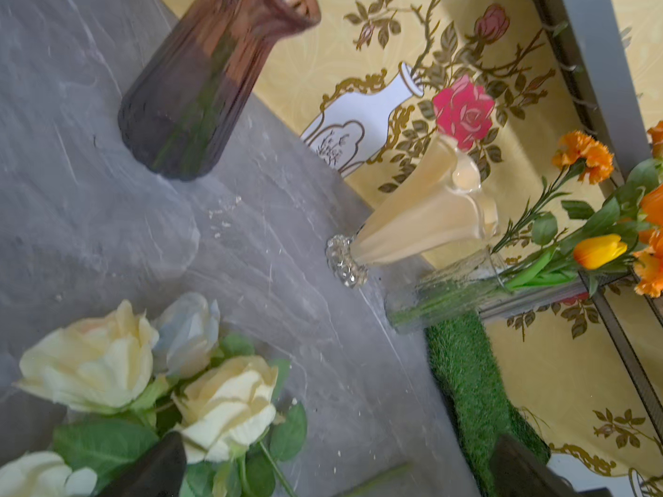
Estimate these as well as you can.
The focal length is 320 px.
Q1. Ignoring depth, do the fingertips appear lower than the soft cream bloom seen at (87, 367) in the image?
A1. yes

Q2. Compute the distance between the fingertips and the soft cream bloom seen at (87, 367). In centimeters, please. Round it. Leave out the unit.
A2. 15

